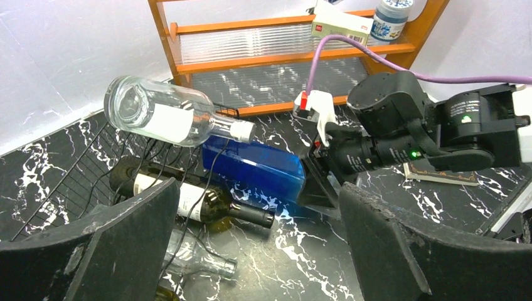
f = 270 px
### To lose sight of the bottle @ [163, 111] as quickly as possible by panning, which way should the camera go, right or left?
right

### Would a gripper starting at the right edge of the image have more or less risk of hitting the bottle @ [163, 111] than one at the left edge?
less

